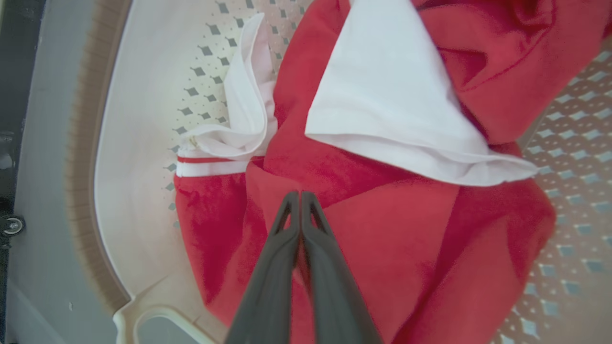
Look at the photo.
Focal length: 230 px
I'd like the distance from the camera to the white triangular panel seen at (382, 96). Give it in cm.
13.1 cm

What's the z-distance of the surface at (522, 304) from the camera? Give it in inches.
4.3 in

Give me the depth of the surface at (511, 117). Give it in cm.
10.8 cm

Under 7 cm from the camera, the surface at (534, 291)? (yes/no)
No

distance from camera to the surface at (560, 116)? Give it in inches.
5.5 in

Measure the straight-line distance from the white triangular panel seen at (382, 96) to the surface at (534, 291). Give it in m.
0.126 m

